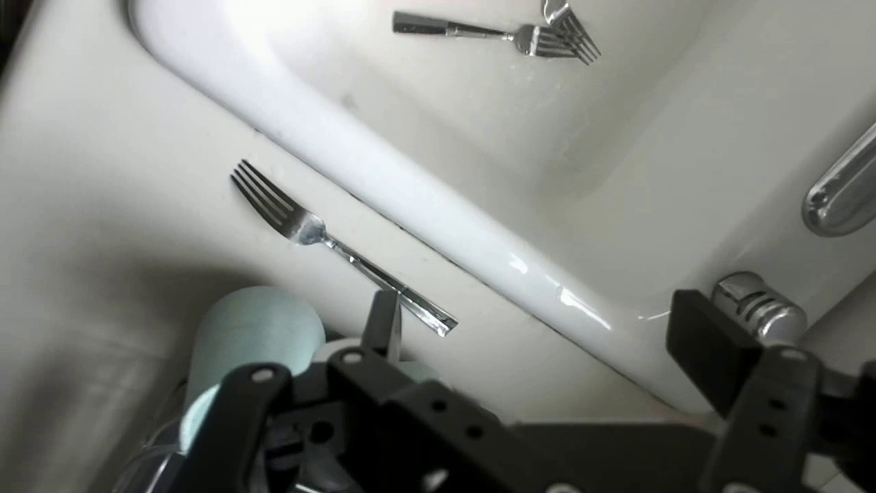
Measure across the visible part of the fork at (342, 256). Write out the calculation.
True size: about 20.3 cm
Endpoints: (232, 173), (446, 335)
Size in the image = sqrt((446 - 232)^2 + (335 - 173)^2) = 268 px
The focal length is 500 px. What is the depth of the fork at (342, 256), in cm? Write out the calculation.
Distance = focal length * true size / size in the image = 500 * 20.3 / 268 = 37.9 cm
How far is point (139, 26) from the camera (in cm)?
30.1
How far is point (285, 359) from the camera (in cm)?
28.0
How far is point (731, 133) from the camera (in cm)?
43.8
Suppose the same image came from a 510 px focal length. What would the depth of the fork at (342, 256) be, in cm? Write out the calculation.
Distance = focal length * true size / size in the image = 510 * 20.3 / 268 = 38.6 cm
